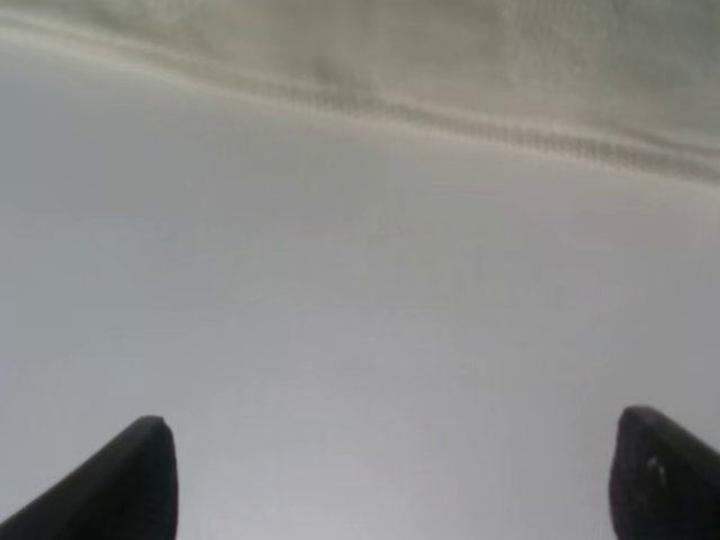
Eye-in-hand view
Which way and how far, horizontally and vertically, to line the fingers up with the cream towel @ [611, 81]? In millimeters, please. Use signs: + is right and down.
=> (53, -55)
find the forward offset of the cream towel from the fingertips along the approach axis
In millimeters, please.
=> 59
